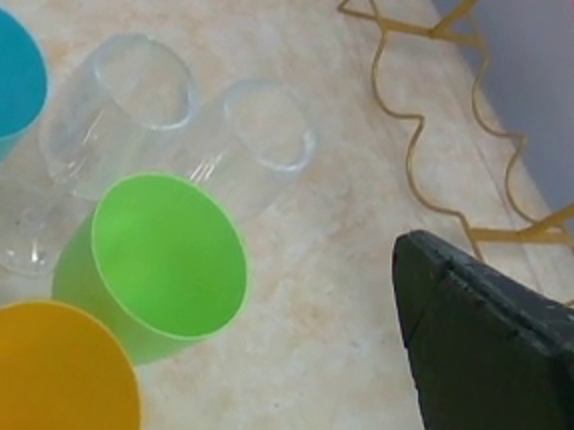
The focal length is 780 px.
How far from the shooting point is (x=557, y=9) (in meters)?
0.93

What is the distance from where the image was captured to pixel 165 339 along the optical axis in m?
0.34

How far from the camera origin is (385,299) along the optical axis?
2.228 feet

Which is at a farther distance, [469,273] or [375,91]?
[375,91]

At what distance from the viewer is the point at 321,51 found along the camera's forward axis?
78.6 cm

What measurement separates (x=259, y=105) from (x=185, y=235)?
8.3 cm

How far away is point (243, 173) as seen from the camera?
409 millimetres

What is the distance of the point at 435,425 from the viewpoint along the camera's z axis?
135 mm

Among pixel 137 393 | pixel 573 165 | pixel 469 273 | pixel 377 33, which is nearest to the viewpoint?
pixel 469 273

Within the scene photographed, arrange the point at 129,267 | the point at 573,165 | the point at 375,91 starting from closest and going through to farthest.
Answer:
the point at 129,267 → the point at 375,91 → the point at 573,165

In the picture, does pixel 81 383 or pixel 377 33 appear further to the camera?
pixel 377 33

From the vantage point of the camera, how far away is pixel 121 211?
1.246 ft

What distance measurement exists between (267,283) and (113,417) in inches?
11.49

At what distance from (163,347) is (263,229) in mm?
289

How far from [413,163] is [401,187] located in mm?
40

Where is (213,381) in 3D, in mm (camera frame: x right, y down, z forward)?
(-52, 112, 541)

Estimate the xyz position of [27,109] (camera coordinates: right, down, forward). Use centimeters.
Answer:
(-12.5, -5.1, 36.2)

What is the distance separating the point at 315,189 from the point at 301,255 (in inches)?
2.81

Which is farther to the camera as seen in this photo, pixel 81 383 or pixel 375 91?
pixel 375 91

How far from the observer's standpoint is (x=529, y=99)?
0.97 meters

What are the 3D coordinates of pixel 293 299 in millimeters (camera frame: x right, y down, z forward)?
(3, 64, 617)

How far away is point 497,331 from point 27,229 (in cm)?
44.3

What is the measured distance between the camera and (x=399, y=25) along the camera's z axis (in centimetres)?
88.1
